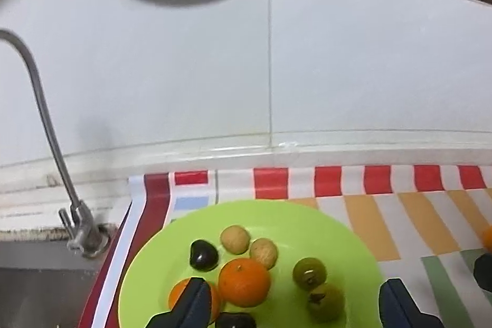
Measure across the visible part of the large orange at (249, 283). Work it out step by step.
Real size: about 4.0 cm
Opposite edges: (219, 276), (269, 288)
Size in the image = sqrt((269 - 219)^2 + (288 - 276)^2) = 51 px
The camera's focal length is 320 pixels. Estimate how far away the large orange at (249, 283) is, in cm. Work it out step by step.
Depth = focal length * real size / size in the image = 320 * 4.0 / 51 = 25.1 cm
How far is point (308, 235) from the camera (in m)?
0.309
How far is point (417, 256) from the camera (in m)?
0.303
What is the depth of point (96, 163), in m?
0.354
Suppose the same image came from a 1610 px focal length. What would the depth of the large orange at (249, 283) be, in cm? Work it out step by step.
Depth = focal length * real size / size in the image = 1610 * 4.0 / 51 = 126.3 cm
